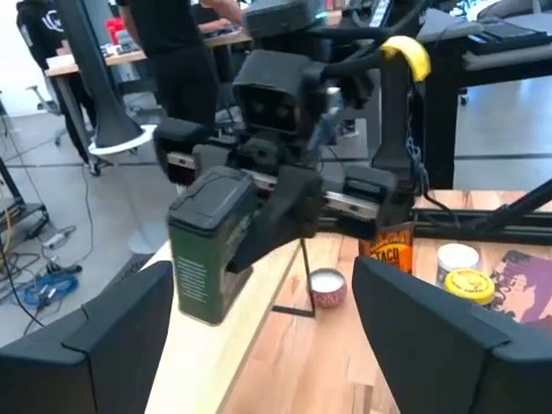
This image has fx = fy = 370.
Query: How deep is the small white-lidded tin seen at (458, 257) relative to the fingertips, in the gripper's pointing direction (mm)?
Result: Around 318 mm
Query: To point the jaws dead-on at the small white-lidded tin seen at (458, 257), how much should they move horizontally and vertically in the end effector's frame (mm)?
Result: Right: 266 mm and down: 156 mm
